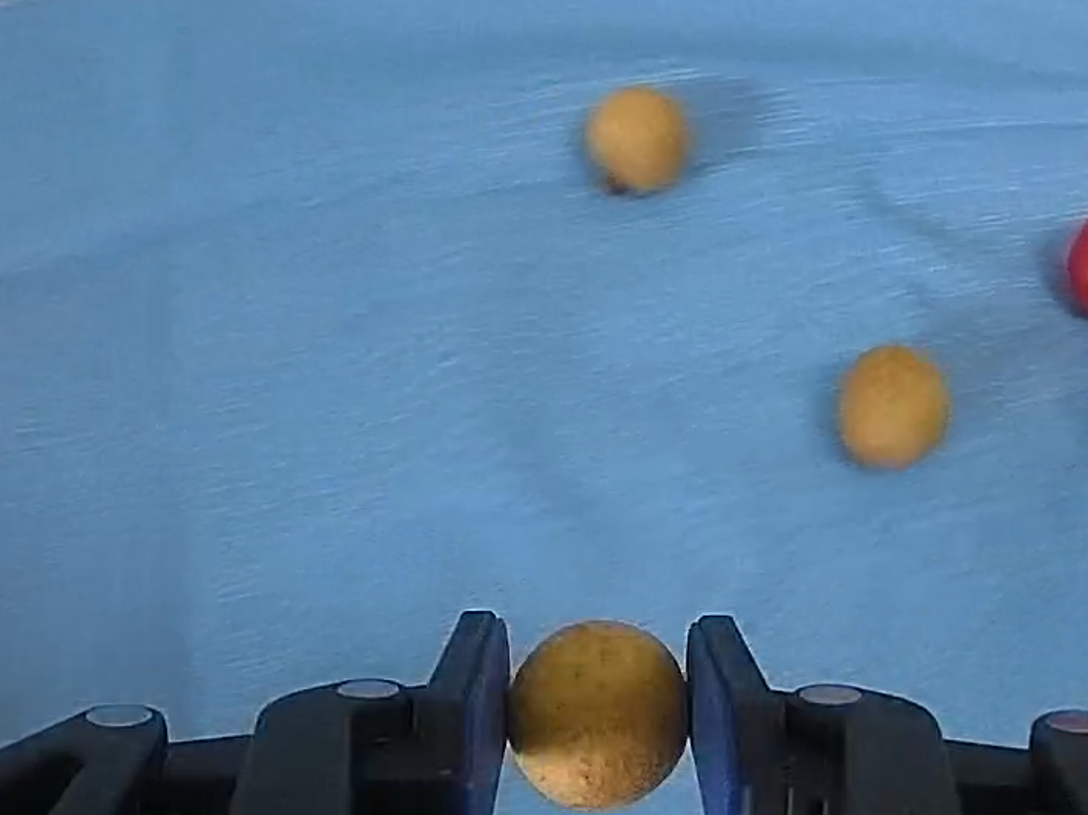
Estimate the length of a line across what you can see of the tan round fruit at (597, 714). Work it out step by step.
True span ≈ 2.3 cm
Endpoints: (597, 620), (597, 811)
Span in pixels = 811 − 620 = 191 px
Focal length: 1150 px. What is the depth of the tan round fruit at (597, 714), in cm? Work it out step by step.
Depth = focal length × true span ÷ span in pixels = 1150 × 2.3 ÷ 191 = 13.8 cm
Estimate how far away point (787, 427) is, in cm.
26.1
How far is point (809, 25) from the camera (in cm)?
32.4
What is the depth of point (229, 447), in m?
0.247
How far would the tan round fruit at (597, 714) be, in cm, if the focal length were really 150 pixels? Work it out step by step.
Depth = focal length × true span ÷ span in pixels = 150 × 2.3 ÷ 191 = 1.8 cm
